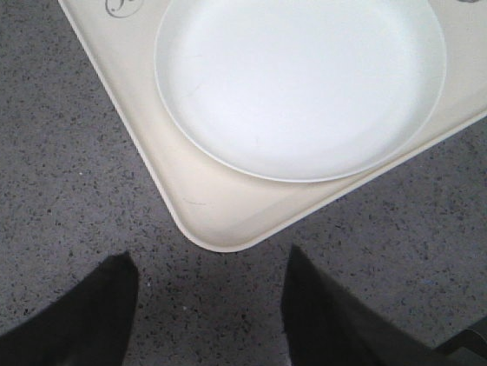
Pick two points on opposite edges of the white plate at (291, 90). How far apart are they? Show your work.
Actual span ≈ 17.8 cm
Opposite edges: (159, 90), (441, 90)
Span in pixels = 441 - 159 = 282 px
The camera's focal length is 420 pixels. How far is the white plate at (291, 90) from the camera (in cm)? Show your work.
Depth = focal length · actual span / span in pixels = 420 · 17.8 / 282 = 26.5 cm
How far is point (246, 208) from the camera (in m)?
0.264
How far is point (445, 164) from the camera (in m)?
0.265
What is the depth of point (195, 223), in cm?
26.2
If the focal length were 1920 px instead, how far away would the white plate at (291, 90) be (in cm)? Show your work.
Depth = focal length · actual span / span in pixels = 1920 · 17.8 / 282 = 121.2 cm
